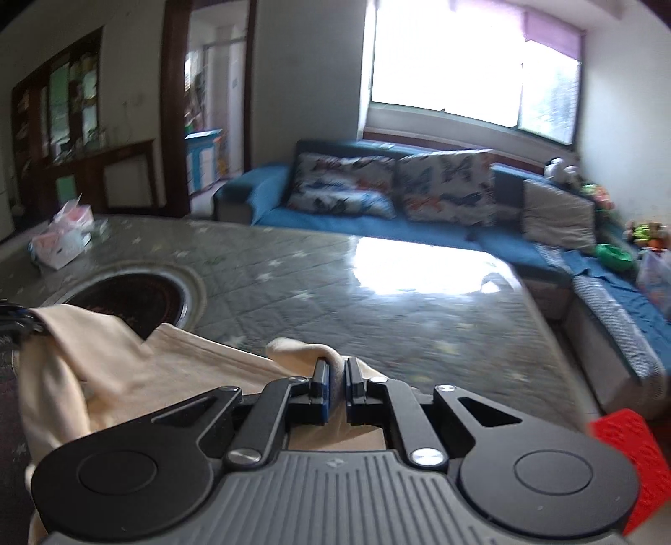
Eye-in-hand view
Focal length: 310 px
Distance, the point at (118, 364) to the point at (343, 117)? Measure in m. Leave out the unit.

2.04

What distance separates the point at (256, 42) from the camera? Measure in m. Leave out the unit.

1.59

Q: distance between the point at (143, 77) and the point at (300, 32)? Measure in m. Leave out the unit.

1.36

Any idea how far the point at (256, 42) is from the point at (295, 210)? Measure in m. Leave out the unit.

1.33

From the viewpoint of this shot, is the point at (118, 364) under 0.2 m away?

no

